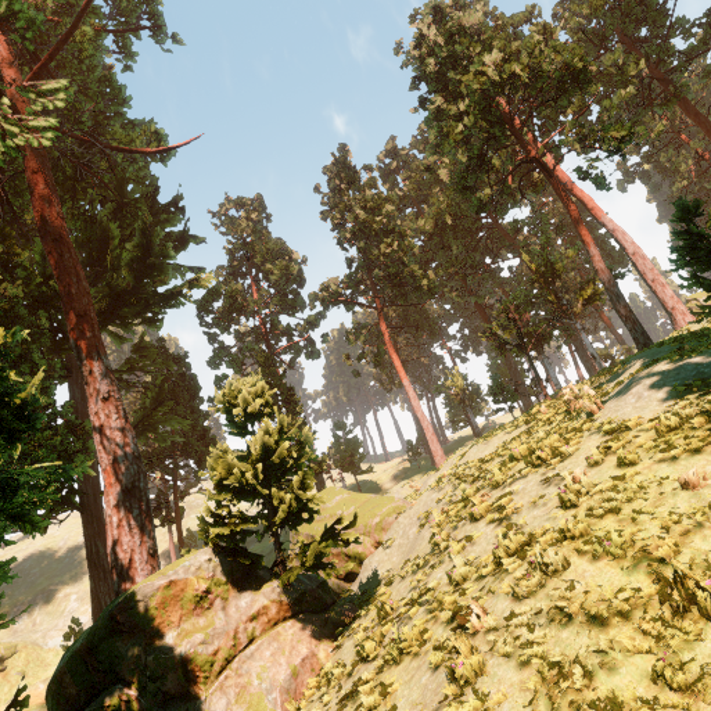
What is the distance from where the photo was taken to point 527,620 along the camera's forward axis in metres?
6.41

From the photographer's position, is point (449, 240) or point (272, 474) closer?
point (272, 474)

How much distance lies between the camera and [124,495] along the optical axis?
15286 mm

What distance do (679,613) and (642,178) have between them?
75914mm

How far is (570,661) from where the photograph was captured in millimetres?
5499

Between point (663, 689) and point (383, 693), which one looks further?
point (383, 693)

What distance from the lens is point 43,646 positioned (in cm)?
4763

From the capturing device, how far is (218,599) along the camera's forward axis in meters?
11.8

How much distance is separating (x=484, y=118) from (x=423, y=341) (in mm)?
46593

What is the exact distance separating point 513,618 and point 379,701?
281cm

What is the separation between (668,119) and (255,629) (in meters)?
74.0

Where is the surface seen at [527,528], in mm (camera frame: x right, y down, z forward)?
(3411, 3480, 9086)

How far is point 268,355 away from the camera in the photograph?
36743 millimetres

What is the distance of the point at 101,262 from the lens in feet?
102

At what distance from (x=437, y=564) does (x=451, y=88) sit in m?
23.8

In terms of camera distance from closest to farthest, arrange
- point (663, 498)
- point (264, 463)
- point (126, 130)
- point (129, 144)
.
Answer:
point (663, 498) → point (264, 463) → point (129, 144) → point (126, 130)

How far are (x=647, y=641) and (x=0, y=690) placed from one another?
61.3m

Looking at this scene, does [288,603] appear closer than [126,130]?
Yes

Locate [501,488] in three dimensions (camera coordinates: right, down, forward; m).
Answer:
(3.73, 3.46, 11.71)

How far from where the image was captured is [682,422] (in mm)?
8869

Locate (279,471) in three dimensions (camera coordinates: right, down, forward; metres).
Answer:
(-2.38, 3.58, 13.47)

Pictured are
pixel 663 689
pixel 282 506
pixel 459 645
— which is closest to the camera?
pixel 663 689

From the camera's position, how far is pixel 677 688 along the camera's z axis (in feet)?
15.3
